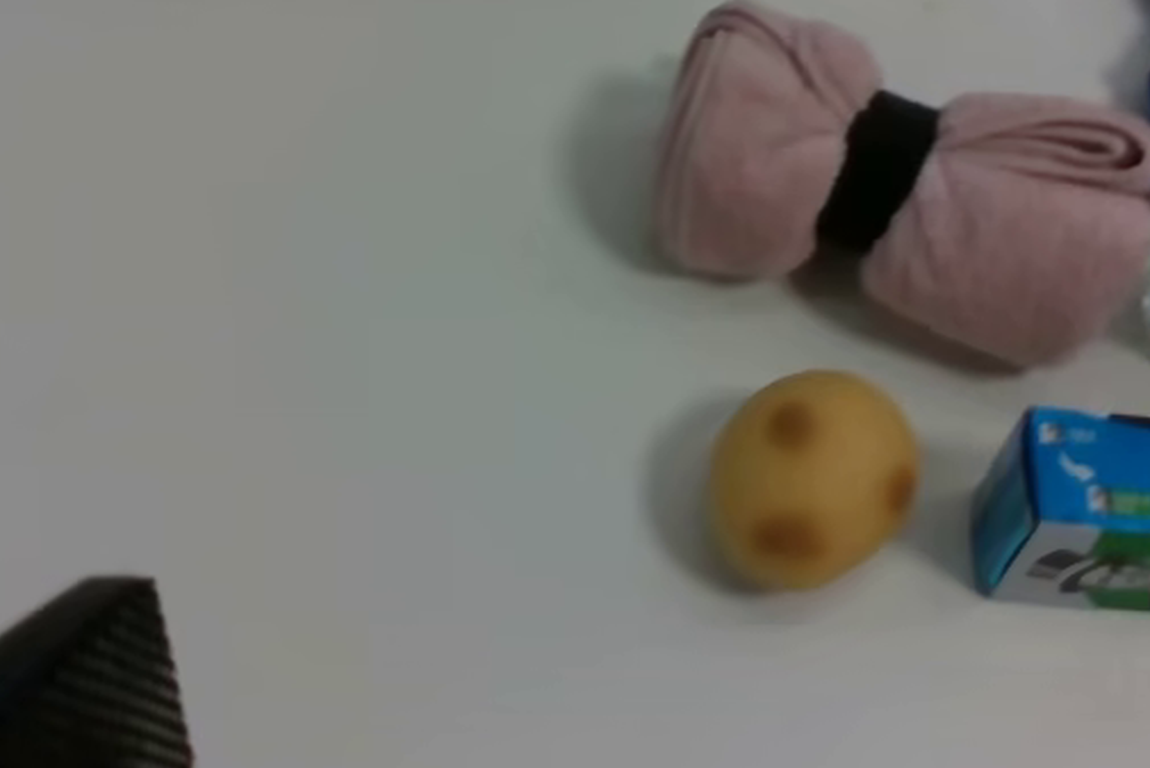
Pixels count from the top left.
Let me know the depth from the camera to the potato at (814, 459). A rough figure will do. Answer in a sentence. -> The camera is separated from the potato at (814, 459) by 42 centimeters.
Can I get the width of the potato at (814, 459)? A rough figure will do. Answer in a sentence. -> The width across the potato at (814, 459) works out to 7 centimeters.
